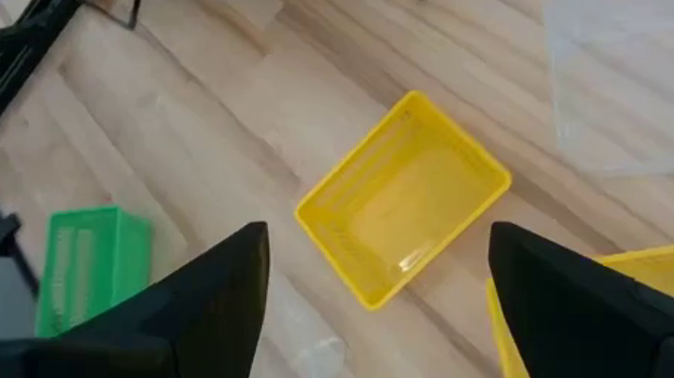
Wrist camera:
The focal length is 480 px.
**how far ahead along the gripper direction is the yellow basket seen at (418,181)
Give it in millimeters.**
approximately 308 mm

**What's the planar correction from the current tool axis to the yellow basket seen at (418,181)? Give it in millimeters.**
right by 62 mm and down by 119 mm

